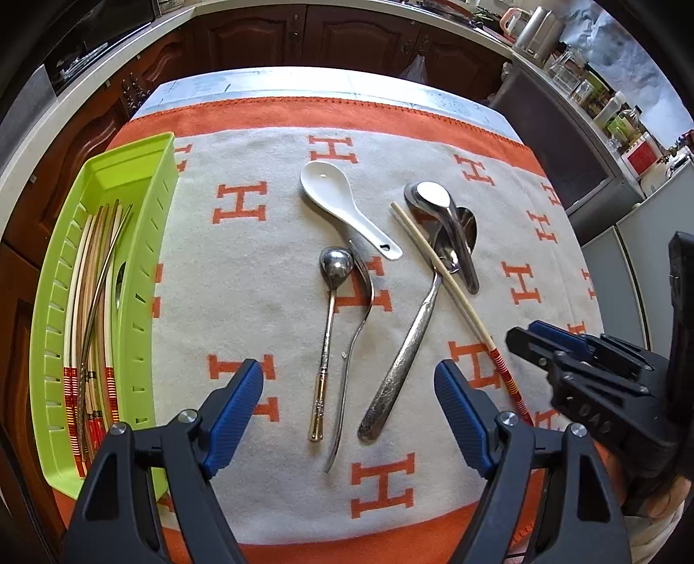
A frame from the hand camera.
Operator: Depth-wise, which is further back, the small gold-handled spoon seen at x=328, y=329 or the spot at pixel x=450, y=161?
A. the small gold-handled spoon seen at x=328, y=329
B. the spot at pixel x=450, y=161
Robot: B
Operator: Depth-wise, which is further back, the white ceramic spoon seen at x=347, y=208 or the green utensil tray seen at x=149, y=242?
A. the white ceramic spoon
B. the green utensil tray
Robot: A
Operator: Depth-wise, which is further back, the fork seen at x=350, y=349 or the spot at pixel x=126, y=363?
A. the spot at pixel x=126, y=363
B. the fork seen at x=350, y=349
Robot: B
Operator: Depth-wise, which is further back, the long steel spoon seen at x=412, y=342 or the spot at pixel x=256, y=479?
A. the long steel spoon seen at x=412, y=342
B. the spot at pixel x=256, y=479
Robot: A
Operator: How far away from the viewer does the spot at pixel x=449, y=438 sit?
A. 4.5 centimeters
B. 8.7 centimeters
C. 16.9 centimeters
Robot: C
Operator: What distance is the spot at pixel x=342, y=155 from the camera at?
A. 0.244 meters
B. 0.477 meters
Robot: A
